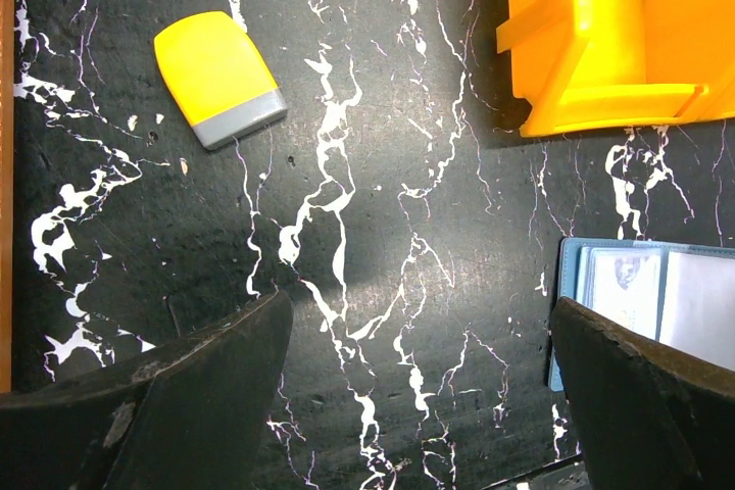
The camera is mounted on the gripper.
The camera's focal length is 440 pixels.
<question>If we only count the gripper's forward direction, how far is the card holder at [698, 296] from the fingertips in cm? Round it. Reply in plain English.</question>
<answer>About 9 cm.</answer>
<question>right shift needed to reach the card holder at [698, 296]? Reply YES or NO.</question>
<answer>YES.</answer>
